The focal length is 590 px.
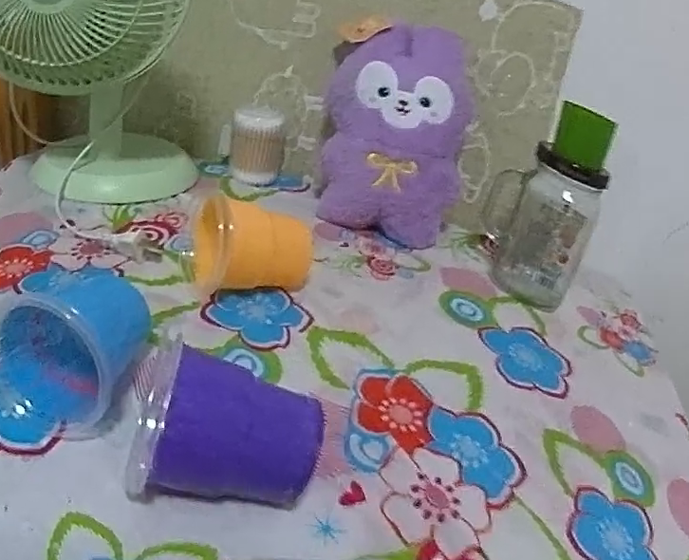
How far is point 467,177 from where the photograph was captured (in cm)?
64.5

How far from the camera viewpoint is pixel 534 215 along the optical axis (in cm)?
51.0

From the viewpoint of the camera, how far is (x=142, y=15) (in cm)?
41.7

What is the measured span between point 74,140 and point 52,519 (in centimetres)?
49.4

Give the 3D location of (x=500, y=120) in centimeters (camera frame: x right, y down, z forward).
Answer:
(17.7, -17.8, 61.4)

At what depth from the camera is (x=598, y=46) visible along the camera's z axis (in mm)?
561

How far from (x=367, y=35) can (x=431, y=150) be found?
0.13 metres

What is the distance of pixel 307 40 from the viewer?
59.7 cm

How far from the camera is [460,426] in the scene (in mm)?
361

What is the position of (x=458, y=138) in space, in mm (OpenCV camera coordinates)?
(117, -141, 560)

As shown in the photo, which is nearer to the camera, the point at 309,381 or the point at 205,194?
the point at 309,381

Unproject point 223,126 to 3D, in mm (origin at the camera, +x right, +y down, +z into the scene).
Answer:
(-129, -178, 646)

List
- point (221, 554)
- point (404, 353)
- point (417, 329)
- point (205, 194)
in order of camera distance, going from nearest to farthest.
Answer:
1. point (221, 554)
2. point (404, 353)
3. point (417, 329)
4. point (205, 194)

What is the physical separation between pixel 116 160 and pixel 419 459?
0.42 metres

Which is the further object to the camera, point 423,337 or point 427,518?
point 423,337

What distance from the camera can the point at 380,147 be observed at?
540mm

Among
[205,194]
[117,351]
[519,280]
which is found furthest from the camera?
[205,194]

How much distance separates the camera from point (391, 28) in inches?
21.82

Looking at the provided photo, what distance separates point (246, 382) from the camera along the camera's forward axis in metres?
0.25

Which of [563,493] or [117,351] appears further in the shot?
[563,493]

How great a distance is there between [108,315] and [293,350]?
143 millimetres

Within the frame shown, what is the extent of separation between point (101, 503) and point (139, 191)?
358mm

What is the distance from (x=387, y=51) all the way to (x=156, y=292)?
331mm
